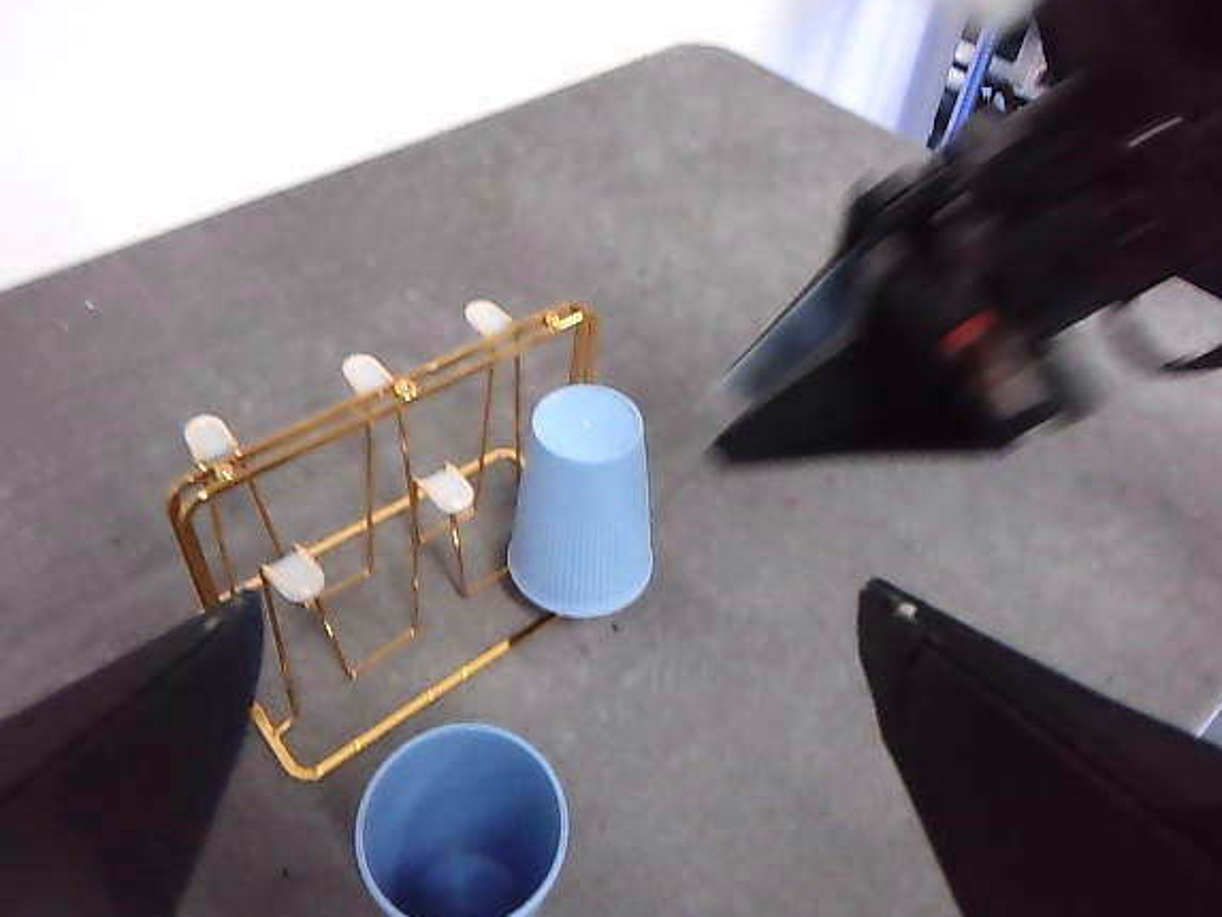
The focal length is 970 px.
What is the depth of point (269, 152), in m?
0.847
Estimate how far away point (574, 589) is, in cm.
53.3
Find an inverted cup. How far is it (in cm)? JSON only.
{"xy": [583, 508], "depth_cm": 49.1}
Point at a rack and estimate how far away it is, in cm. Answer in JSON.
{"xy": [378, 508], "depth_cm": 63.4}
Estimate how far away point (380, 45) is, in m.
0.856
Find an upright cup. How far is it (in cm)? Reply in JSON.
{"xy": [463, 832], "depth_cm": 46.2}
